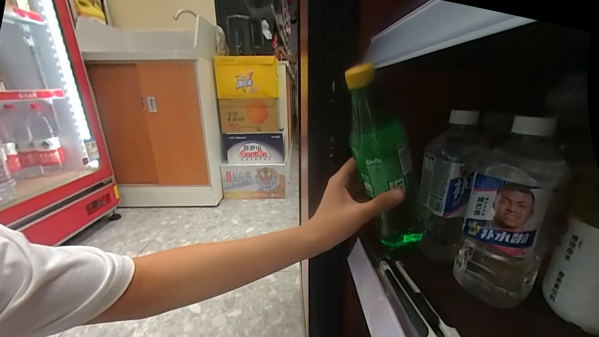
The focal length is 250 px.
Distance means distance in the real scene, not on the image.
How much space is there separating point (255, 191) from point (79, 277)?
1.44 metres

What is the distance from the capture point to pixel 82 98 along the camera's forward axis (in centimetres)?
123.4

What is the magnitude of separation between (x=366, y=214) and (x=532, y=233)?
0.480ft

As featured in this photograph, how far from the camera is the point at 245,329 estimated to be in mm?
734

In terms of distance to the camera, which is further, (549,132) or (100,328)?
(100,328)

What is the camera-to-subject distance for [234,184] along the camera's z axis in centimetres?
170.2

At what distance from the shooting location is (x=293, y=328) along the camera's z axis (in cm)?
73.5

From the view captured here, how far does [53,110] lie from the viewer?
1.26 metres

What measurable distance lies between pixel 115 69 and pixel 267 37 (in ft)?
3.53

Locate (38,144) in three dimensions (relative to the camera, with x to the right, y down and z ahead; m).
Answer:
(-1.265, -0.117, 1.220)

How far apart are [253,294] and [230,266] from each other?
2.215ft

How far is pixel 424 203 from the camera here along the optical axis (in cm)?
33.7

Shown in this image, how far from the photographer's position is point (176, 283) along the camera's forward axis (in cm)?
29.5

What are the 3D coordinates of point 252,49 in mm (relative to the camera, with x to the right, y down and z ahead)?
(-326, -820, 1731)

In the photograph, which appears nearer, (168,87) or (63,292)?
(63,292)

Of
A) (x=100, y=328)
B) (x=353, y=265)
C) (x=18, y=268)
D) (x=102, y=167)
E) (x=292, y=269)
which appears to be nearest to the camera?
(x=18, y=268)

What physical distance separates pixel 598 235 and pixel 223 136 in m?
1.66

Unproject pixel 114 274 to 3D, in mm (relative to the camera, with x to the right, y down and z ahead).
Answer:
(-190, 109, 259)

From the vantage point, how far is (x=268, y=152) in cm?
164.1

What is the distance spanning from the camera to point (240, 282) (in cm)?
31.3

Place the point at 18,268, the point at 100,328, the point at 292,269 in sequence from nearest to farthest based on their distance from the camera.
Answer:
the point at 18,268
the point at 100,328
the point at 292,269

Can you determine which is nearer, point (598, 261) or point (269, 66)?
point (598, 261)

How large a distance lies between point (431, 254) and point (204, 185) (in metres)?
1.45
